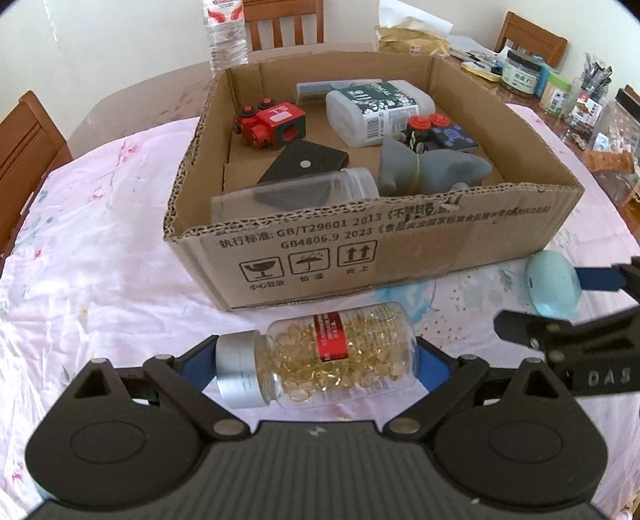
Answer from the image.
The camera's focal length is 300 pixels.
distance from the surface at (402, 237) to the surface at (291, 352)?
7.7 cm
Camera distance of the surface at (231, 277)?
14.7 cm
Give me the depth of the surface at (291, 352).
12.5 cm
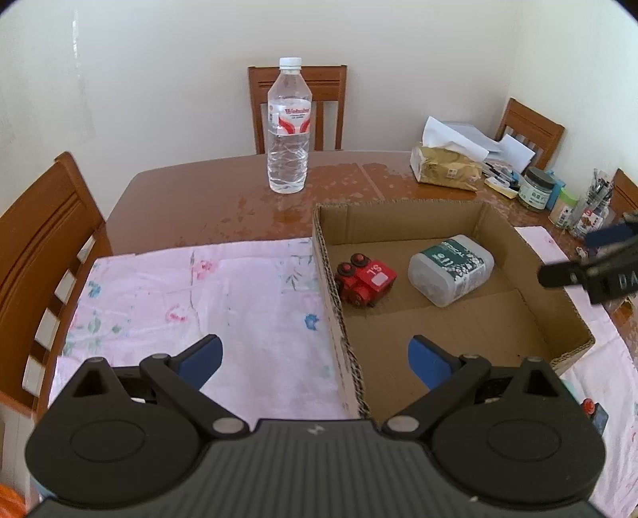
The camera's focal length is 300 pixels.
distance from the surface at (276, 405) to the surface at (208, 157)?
119.2 cm
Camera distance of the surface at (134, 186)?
50.5 cm
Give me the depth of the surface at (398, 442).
5.3 cm
